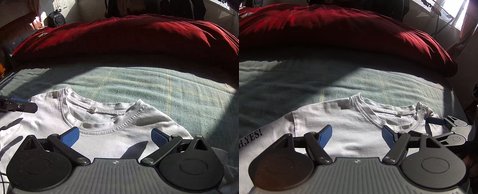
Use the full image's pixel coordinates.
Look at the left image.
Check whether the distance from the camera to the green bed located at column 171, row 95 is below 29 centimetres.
yes

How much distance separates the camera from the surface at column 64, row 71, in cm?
34.1 centimetres

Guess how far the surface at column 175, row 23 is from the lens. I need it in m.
0.286 metres

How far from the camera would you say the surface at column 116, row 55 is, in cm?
35.7 centimetres

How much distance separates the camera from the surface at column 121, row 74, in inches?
10.8 inches

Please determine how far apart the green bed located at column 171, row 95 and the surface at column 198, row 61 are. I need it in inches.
8.8 inches

